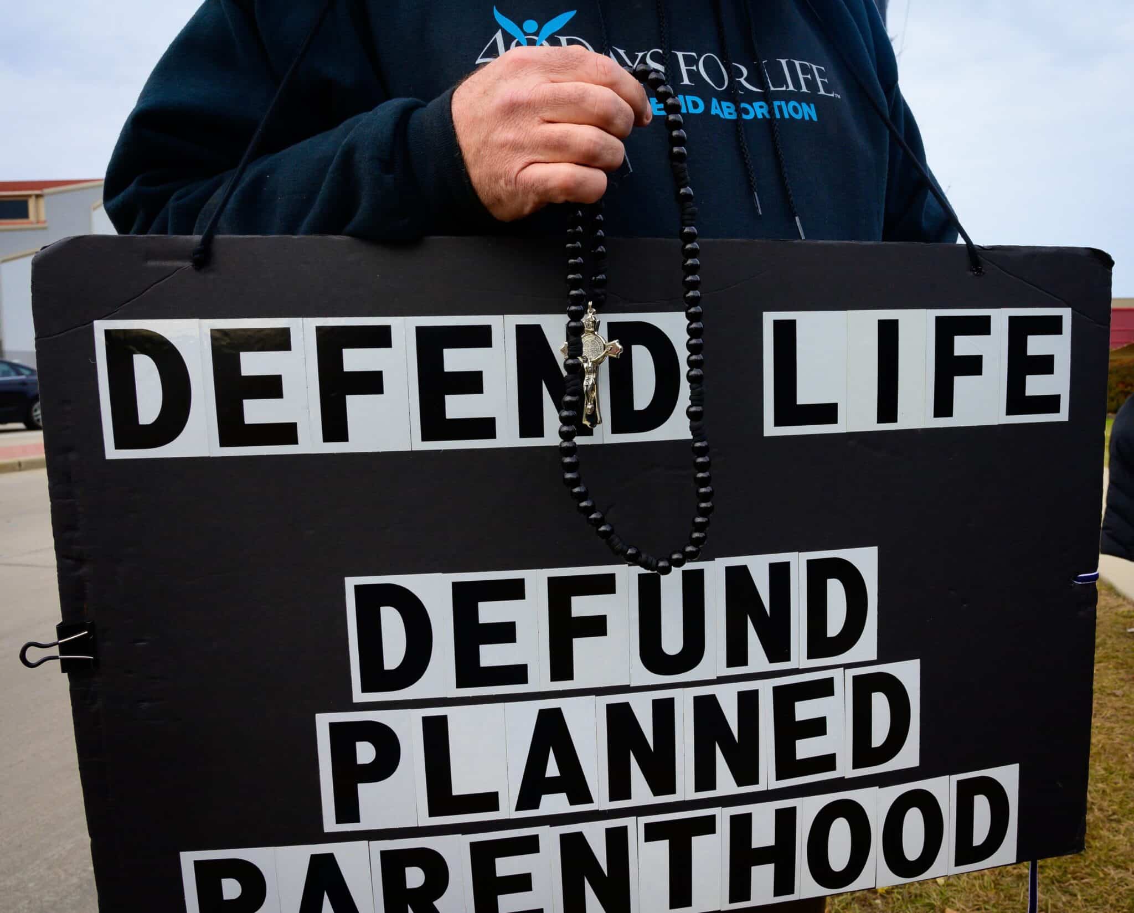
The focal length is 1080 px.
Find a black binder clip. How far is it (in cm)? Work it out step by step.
Position in the image: (68, 649)
Edge pixels: (19, 658), (93, 643)
Size in pixels = sqrt((93 - 19)**2 + (658 - 643)**2) = 76 px
Real size ~ 5.2 cm
Depth = focal length * real size / size in pixels = 1080 * 5.2 / 76 = 73.9 cm
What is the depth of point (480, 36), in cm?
82.8
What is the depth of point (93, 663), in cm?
75.3
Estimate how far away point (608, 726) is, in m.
0.800
